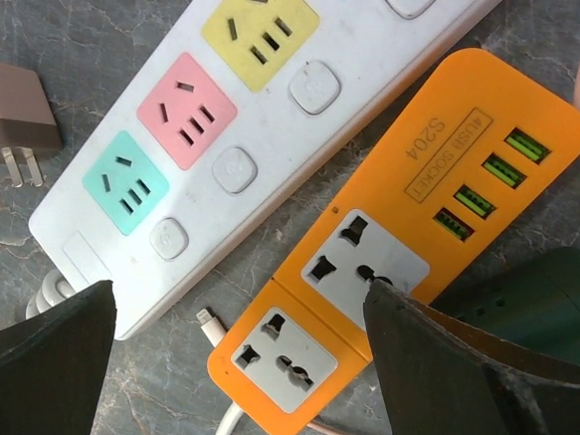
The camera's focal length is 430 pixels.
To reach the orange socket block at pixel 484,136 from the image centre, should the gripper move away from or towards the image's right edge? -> towards
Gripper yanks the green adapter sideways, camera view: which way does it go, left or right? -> left
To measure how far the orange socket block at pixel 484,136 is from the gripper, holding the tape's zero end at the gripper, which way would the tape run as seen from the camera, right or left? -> right
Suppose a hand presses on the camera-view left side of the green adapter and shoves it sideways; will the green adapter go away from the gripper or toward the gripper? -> away from the gripper
